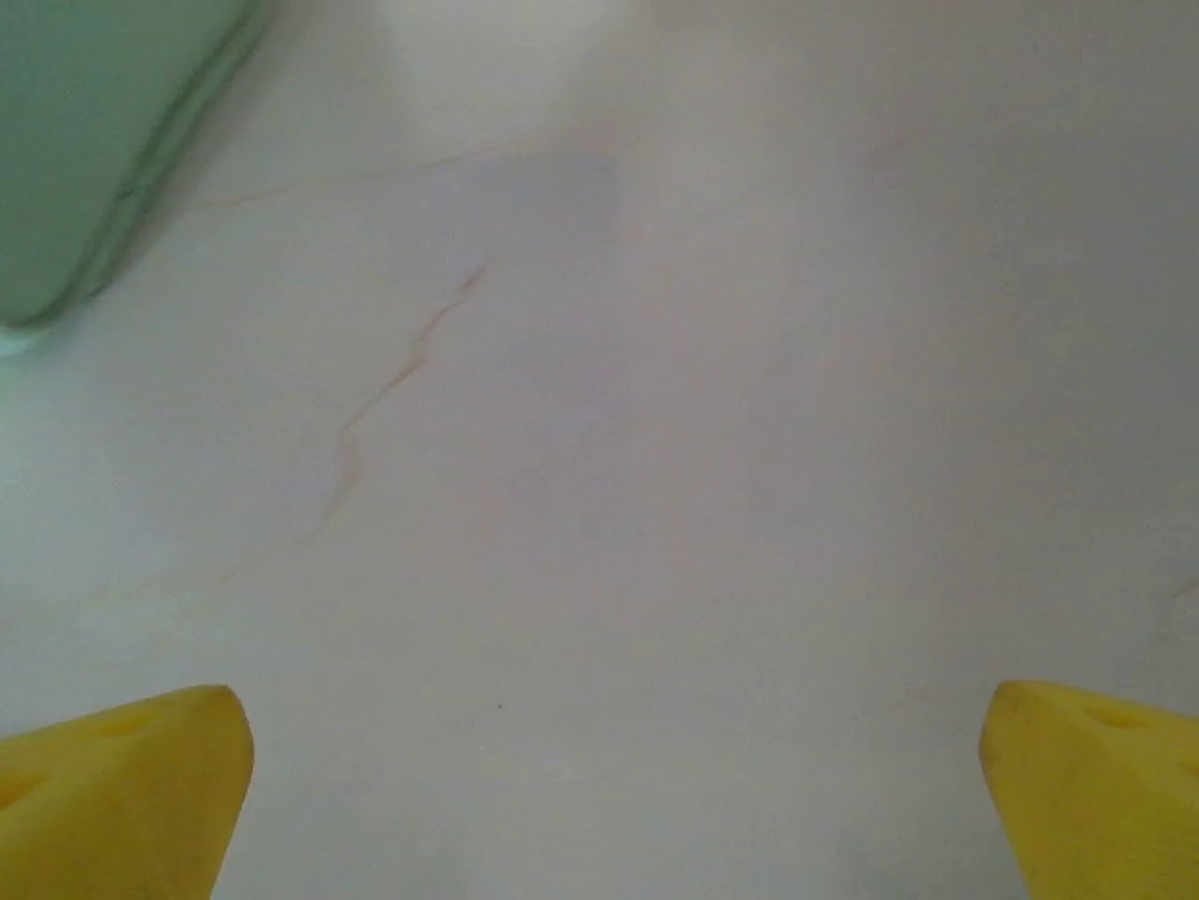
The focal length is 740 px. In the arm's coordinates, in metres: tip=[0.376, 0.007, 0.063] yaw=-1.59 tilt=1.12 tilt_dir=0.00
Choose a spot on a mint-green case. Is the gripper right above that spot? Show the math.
Mint-green case: at (85, 149)
Where the gripper would land: (626, 812)
Error right in the picture ≈ -0.158 m
Error up in the picture ≈ 0.178 m
Picture right, in the arm's axes = (cos(yaw), sin(yaw)) = (cos(-1.59), sin(-1.59)) = (-0.019, -1.000)
Picture up, in the arm's axes = (-sin(yaw), cos(yaw)) = (1.000, -0.019)
Move = error right × picture right + error up × picture up = -0.158 × (-0.019, -1.000) + 0.178 × (1.000, -0.019) = (0.181, 0.155) m
Goal = tip + move = (0.376, 0.007) + (0.181, 0.155) = (0.557, 0.162) m
Distance to move = √(0.181² + 0.155²) = 0.238 m
Lined up (within 0.02 m)? 0.238 ≥ 0.02, so no
